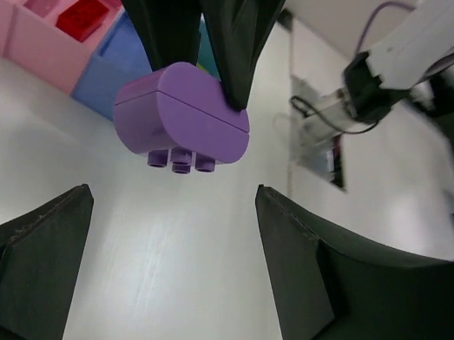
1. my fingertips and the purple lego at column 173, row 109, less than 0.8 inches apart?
Nope.
